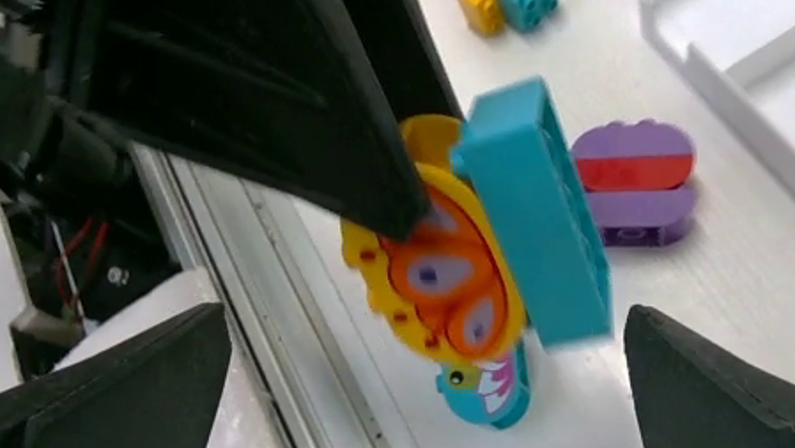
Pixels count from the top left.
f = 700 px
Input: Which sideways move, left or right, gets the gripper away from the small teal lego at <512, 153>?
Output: left
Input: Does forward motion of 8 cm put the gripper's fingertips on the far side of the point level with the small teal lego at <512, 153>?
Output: yes
